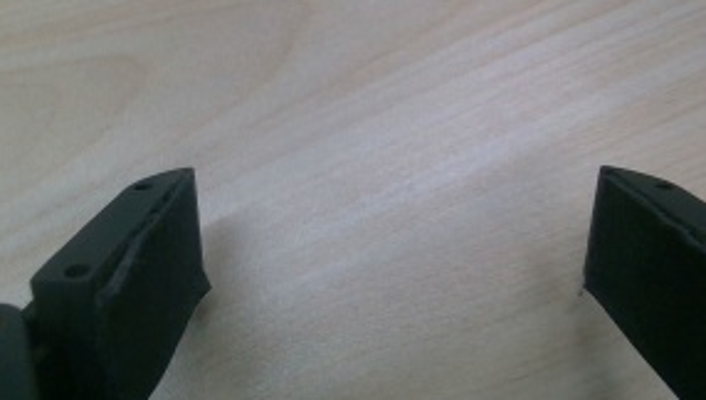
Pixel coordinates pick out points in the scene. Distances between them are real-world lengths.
**Checking: how far is point x=297, y=104 from point x=124, y=146?**
0.041 m

**Could you work out the distance between point x=628, y=290 and point x=188, y=102?**
roughly 0.098 m

**Please tell me the depth of point x=628, y=290 as seen from the camera.**
About 0.085 m from the camera.

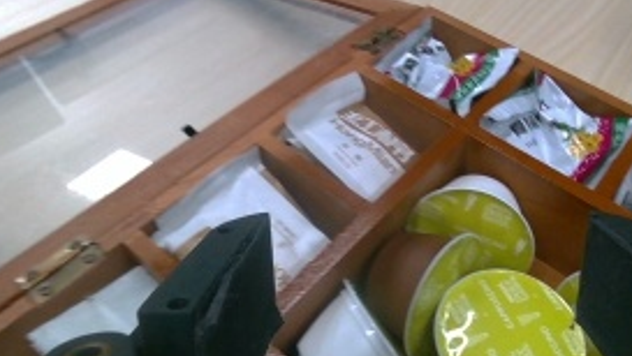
**Checking: how far is point x=49, y=116 from point x=193, y=5?**
0.122 m

**Could you work out the distance between point x=84, y=130 and point x=100, y=167?**
roughly 0.031 m

**Please tell me the depth of point x=49, y=116 as seen from the camera.**
About 0.292 m from the camera.

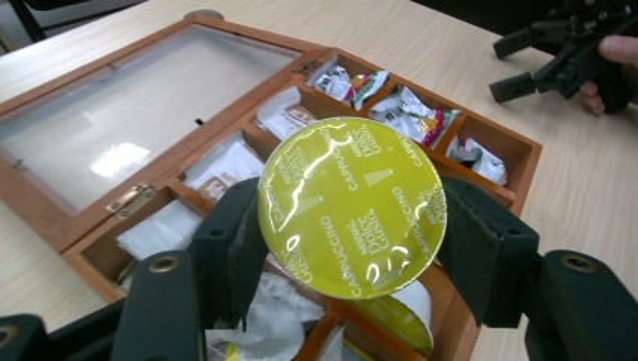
**Checking: how far is point x=190, y=15 from point x=345, y=271?**
0.401 m

**Could you work out the distance between point x=611, y=134 and point x=196, y=109?**
roughly 0.430 m

**Please tell me the depth of point x=611, y=134 as seen from the camera.**
About 0.347 m from the camera.

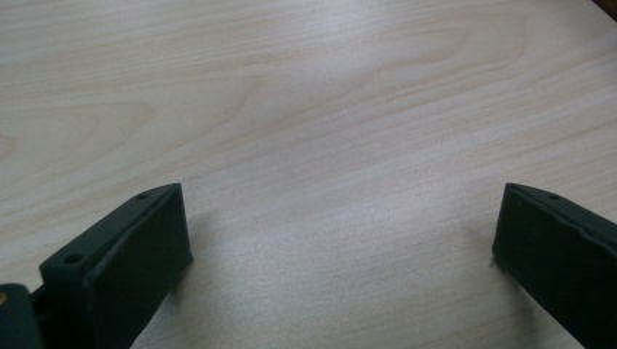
**Checking: how far is point x=365, y=271 from point x=418, y=106?**
0.066 m

**Could you work out the distance between point x=48, y=224 and point x=216, y=259?**
roughly 0.058 m

**Please tell me the depth of point x=48, y=224 as seen from the camera.**
About 0.104 m from the camera.

